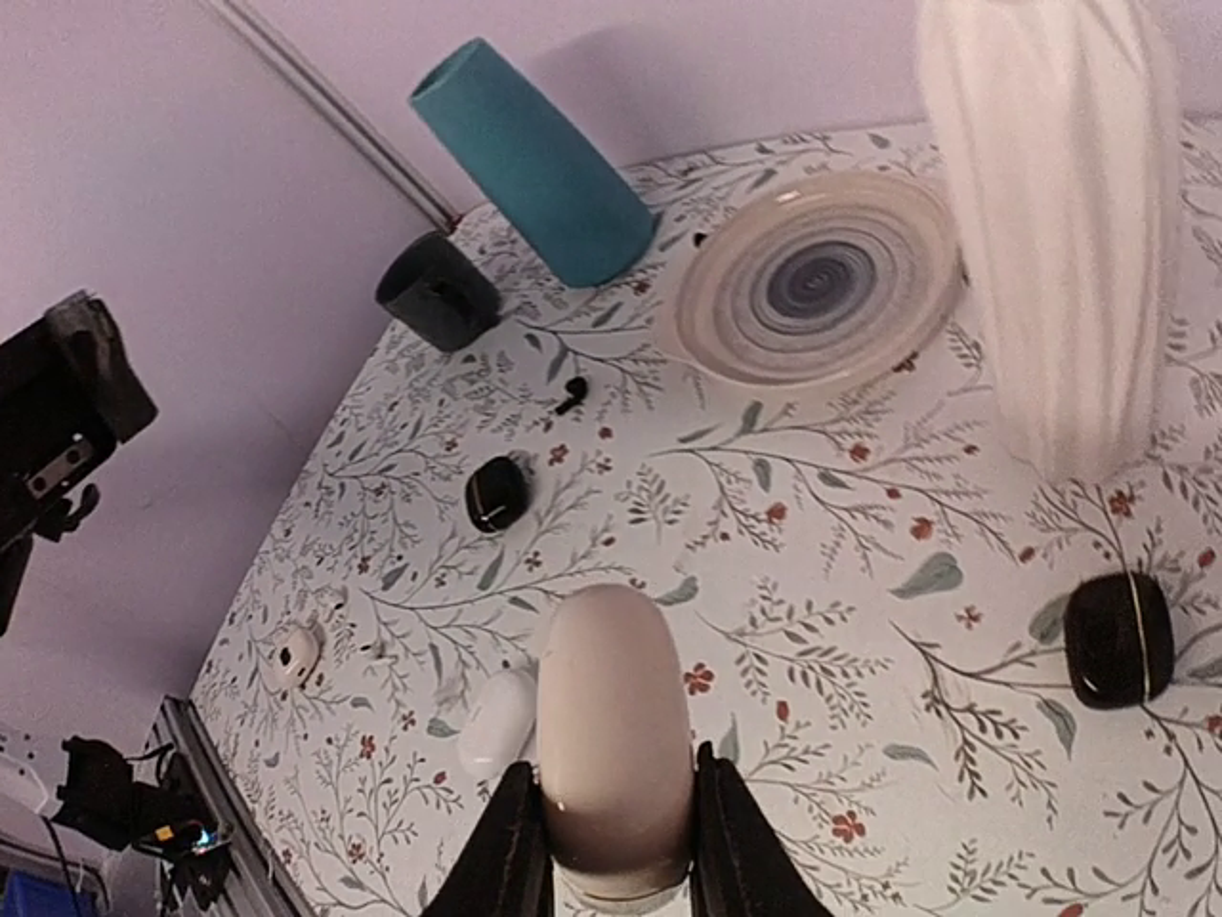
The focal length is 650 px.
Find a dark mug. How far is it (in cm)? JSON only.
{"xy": [434, 291], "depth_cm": 54.5}
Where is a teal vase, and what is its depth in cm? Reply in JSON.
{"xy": [537, 167], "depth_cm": 44.0}
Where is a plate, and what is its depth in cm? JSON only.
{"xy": [829, 277], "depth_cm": 37.7}
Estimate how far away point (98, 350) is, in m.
0.20
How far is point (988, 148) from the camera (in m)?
0.14
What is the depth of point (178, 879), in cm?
44.9
